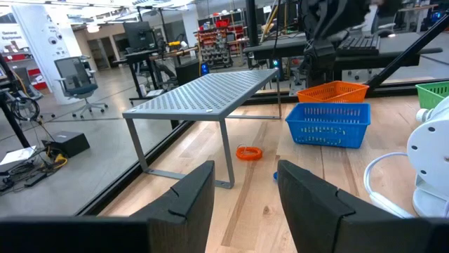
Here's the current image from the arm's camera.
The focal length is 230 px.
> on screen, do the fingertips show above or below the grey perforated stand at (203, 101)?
Below.
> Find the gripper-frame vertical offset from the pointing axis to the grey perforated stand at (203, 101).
Down 1.5 inches.
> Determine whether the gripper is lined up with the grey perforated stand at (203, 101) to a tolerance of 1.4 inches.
No.
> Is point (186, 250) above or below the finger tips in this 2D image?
Below.
